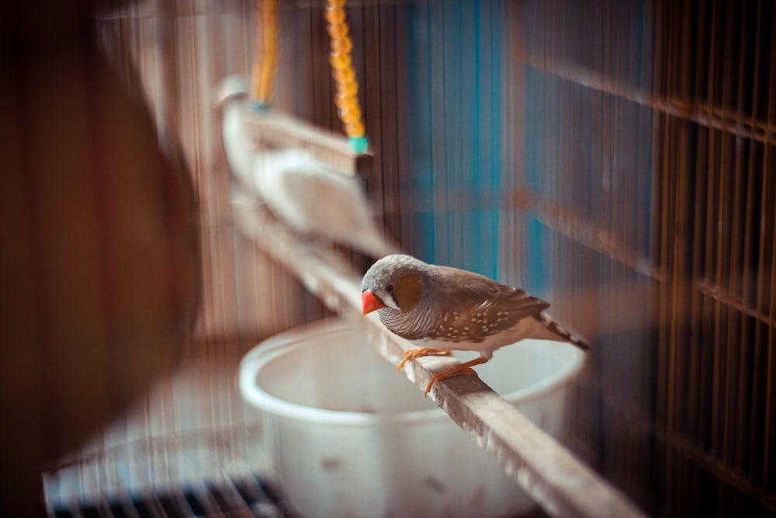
| the point at (565, 179) or the bird at (454, 311) farther away | the point at (565, 179) |
| the wooden perch at (307, 140) / the blurred white bird in background at (298, 183) distance | 0.109 meters |
| the wooden perch at (307, 140) depth estimate | 0.681 meters |
